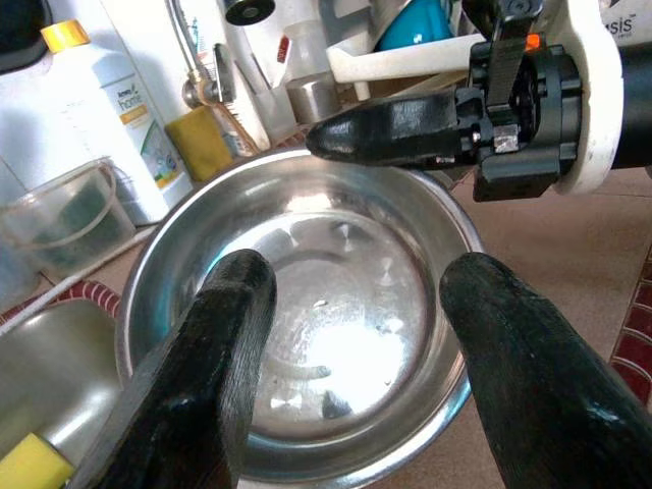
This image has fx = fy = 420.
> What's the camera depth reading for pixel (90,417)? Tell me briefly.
The camera is 45.9cm from pixel (90,417).
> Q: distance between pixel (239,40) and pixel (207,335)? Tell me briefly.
Looks like 66.7cm.
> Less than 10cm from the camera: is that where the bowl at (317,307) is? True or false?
false
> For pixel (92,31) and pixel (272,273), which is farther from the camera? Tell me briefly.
Pixel (92,31), by depth.
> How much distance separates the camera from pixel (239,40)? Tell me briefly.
Somewhere near 63.4cm.
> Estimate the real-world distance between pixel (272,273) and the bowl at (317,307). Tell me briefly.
They're about 9.7cm apart.
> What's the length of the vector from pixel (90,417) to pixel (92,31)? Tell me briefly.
45.4cm or so.
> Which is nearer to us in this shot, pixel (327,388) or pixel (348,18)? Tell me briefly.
Pixel (327,388) is closer.
